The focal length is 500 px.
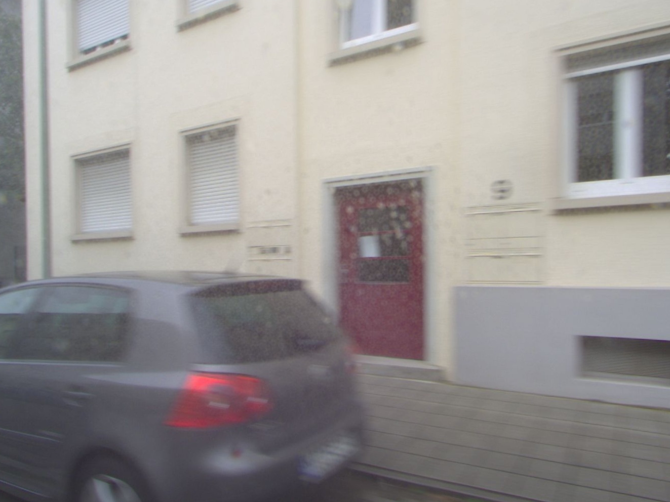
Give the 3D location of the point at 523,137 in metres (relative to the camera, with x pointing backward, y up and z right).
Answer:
(-5.29, 1.12, 1.94)

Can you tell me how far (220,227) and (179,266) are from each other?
109cm

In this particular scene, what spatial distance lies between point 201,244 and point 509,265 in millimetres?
4464

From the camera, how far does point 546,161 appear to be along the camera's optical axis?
17.0ft

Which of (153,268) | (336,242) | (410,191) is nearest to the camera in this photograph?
(410,191)

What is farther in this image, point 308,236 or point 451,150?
point 308,236

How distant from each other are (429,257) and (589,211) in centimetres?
169

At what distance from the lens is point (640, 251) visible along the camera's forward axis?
15.6 ft

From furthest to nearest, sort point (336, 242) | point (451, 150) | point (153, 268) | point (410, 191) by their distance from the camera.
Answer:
point (153, 268), point (336, 242), point (410, 191), point (451, 150)

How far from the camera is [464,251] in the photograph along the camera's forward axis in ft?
18.3

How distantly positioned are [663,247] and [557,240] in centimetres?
86

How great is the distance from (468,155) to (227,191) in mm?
3628

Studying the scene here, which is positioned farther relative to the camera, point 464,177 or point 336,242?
point 336,242

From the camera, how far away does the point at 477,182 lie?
551 cm

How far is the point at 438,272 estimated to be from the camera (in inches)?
230

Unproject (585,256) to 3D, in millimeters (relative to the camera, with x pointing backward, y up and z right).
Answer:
(-4987, -54, 2433)

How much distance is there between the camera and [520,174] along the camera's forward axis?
5.31 metres

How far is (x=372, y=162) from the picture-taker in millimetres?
6245

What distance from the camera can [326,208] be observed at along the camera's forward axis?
6.60 m

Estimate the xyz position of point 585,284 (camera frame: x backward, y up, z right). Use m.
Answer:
(-4.96, -0.31, 2.43)

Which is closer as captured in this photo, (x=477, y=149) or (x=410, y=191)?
(x=477, y=149)

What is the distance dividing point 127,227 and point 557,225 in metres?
6.90

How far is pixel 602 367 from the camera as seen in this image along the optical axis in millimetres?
4987
